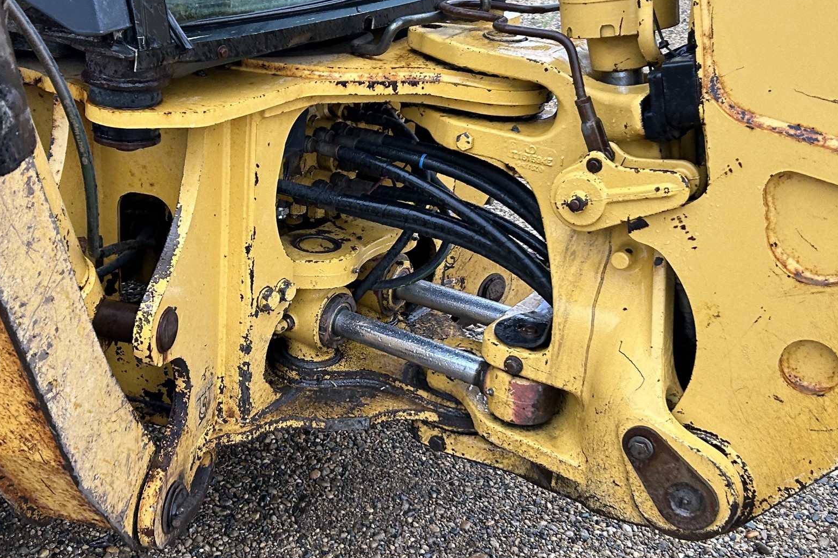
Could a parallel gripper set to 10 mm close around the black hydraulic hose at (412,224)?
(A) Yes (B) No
B

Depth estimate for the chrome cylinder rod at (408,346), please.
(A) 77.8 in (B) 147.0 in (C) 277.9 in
A

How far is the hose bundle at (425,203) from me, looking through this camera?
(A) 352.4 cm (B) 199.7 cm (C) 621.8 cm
B

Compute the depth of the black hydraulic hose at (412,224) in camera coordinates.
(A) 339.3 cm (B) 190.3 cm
B

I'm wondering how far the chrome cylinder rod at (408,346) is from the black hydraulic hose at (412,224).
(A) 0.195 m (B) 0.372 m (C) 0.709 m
A

